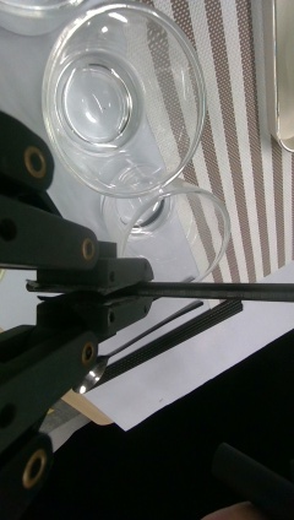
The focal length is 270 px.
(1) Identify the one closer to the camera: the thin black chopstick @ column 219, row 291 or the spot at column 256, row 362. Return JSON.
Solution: {"estimate": "thin black chopstick @ column 219, row 291"}
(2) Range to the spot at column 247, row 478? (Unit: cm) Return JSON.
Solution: {"estimate_cm": 18.1}
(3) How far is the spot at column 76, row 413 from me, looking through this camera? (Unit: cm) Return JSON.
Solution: {"estimate_cm": 164.6}
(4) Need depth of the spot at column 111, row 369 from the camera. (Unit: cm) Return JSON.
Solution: {"estimate_cm": 33.7}
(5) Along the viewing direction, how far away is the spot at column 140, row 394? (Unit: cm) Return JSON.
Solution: {"estimate_cm": 39.7}
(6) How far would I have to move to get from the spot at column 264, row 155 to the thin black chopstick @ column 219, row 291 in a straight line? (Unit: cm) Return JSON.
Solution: {"estimate_cm": 21.2}
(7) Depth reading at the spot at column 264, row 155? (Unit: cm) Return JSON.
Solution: {"estimate_cm": 24.9}
